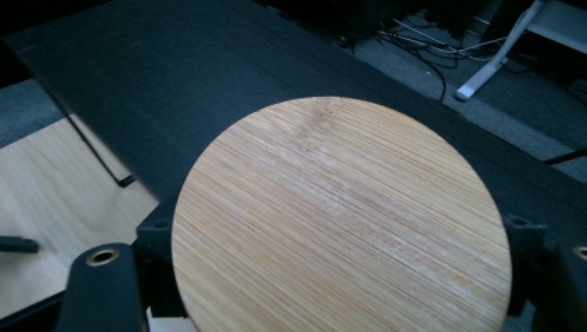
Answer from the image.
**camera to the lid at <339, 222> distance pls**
About 6.8 cm.

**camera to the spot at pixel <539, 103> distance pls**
About 159.8 cm.

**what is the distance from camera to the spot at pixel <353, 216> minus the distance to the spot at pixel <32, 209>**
About -33.8 cm.

